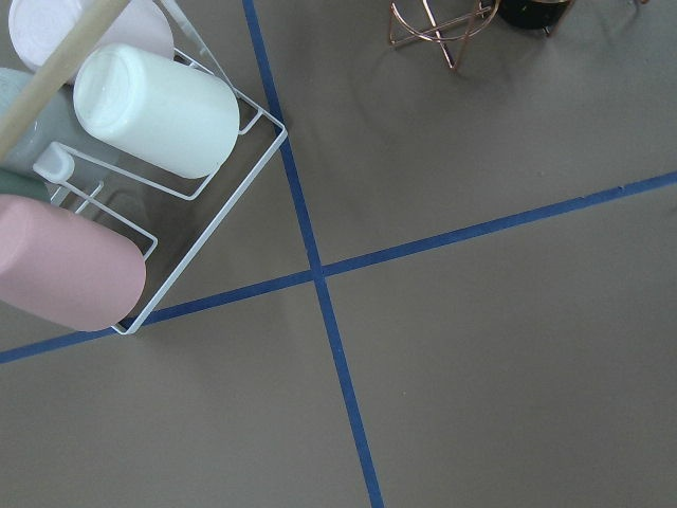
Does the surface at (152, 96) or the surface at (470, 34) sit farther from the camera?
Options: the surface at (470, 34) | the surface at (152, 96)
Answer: the surface at (470, 34)
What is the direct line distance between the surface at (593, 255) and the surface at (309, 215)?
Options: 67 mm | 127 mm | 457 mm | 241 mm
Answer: 241 mm
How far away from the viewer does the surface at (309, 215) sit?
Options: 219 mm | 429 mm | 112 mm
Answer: 429 mm
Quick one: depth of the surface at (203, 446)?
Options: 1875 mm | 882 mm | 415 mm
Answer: 415 mm
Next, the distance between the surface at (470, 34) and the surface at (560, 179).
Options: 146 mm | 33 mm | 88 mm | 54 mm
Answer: 146 mm
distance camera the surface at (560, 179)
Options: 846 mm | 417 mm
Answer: 417 mm
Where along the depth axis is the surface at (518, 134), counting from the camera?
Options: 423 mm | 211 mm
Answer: 423 mm
